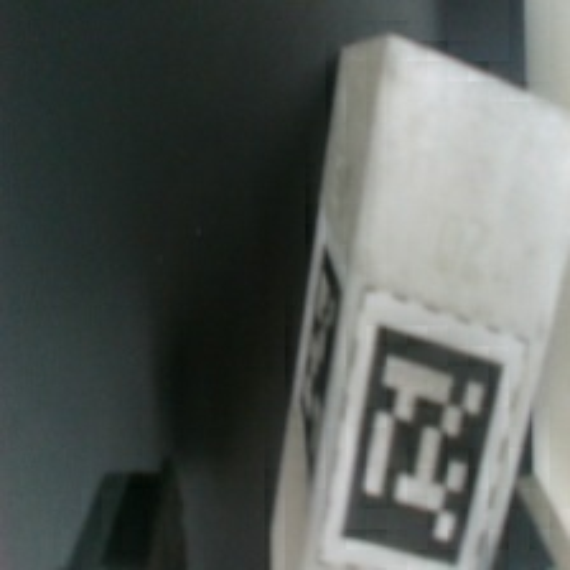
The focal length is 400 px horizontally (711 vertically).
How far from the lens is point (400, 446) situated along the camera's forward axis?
0.062m

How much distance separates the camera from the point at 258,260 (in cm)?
8.4

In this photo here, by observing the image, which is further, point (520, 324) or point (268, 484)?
point (268, 484)

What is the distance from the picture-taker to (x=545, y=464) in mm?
91

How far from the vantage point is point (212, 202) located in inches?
3.22

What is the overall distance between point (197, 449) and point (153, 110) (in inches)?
1.65

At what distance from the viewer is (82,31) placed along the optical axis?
2.95 inches

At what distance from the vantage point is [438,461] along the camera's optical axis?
0.209ft

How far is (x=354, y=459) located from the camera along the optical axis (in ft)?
0.202

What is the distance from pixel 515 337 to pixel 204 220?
0.187 feet

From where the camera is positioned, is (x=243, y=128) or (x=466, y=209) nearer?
(x=466, y=209)

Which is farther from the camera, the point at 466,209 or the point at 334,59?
the point at 334,59

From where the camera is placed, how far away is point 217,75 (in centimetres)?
7.8

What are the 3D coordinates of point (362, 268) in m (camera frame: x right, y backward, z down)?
(0.011, -0.058, -0.001)

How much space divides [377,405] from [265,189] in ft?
0.116

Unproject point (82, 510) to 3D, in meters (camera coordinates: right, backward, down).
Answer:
(-0.046, -0.090, 0.029)

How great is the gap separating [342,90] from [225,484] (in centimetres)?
5.5

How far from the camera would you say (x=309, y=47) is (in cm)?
7.8

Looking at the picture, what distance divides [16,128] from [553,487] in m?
0.120

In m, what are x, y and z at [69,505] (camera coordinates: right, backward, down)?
(-0.049, -0.090, 0.028)
